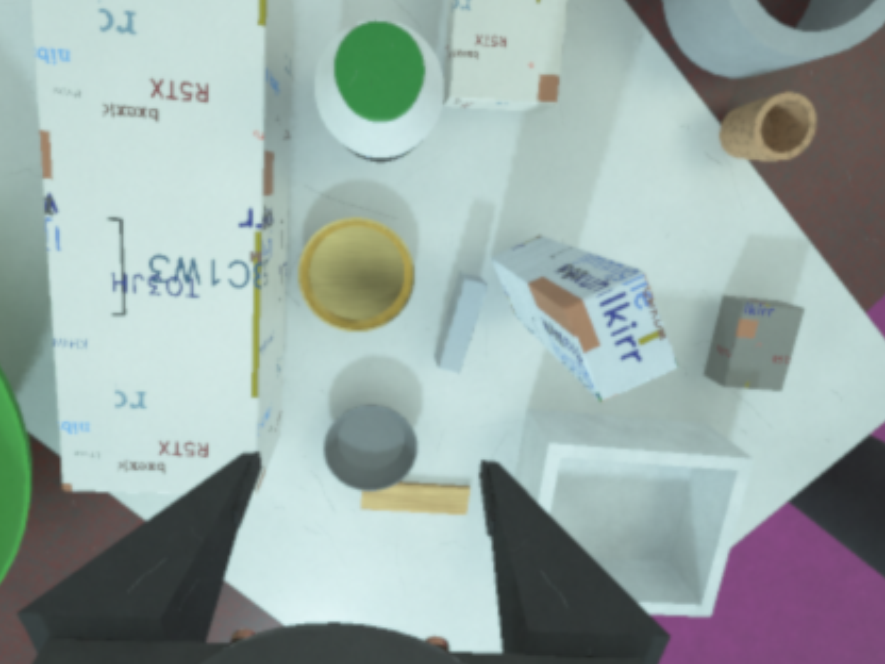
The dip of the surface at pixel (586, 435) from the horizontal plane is 89 degrees.
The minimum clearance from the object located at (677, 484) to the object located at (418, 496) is 2.9 cm.
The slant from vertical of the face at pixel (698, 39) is 0 degrees.
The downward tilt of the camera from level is 72 degrees.
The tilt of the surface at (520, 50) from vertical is 90 degrees.
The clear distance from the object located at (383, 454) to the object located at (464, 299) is 3.8 cm.
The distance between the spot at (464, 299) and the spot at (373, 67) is 14.6 cm.
